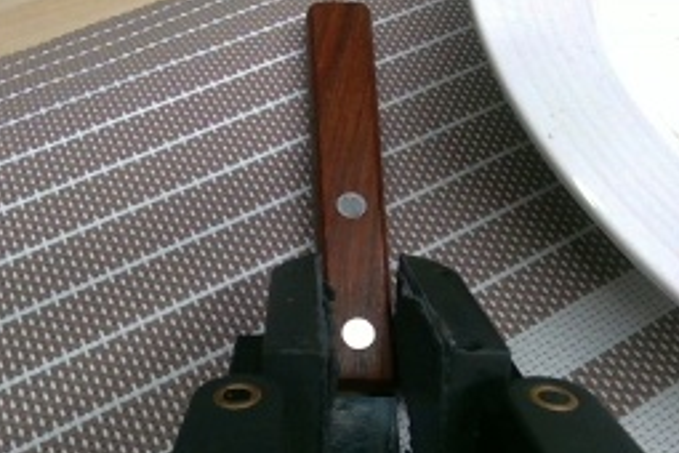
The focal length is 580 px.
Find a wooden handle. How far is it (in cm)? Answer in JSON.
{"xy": [342, 54], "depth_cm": 12.1}
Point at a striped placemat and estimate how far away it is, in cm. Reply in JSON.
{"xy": [51, 206], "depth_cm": 12.4}
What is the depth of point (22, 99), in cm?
14.4
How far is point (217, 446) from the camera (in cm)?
6.0
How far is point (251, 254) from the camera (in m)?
0.12
